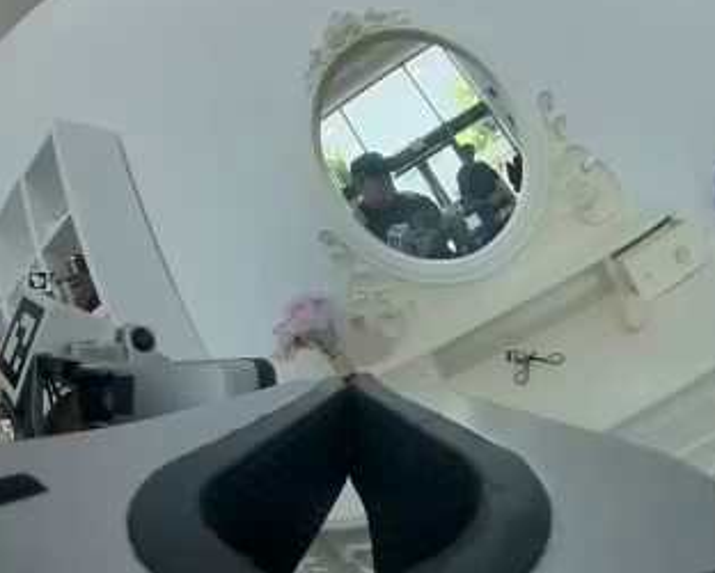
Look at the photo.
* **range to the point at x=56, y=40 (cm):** 105
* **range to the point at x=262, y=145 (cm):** 85
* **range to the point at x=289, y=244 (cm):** 88
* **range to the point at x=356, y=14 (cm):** 67
